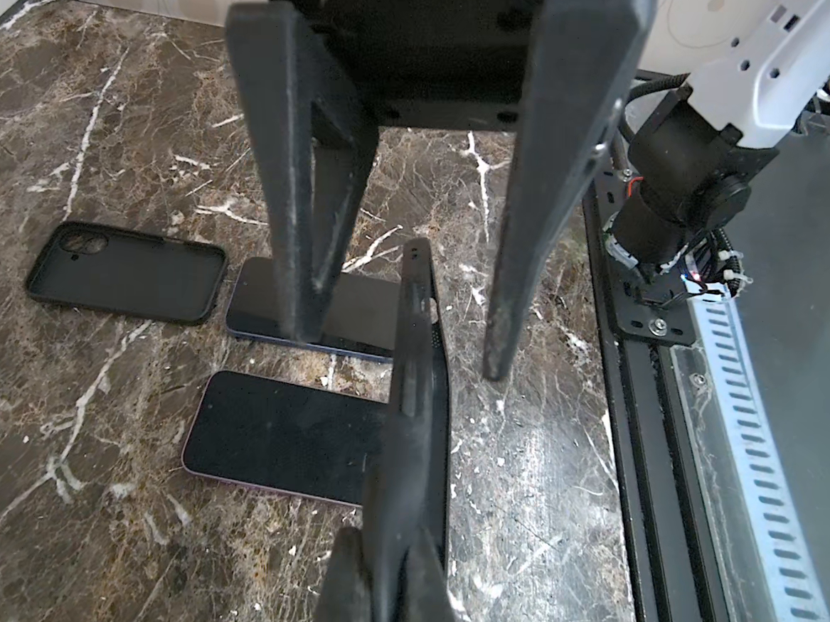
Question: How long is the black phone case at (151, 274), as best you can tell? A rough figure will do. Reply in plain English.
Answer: At its longest, the black phone case at (151, 274) measures roughly 15 centimeters.

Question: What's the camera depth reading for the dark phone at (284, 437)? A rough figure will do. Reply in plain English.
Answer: The dark phone at (284, 437) is at a depth of 34 centimeters.

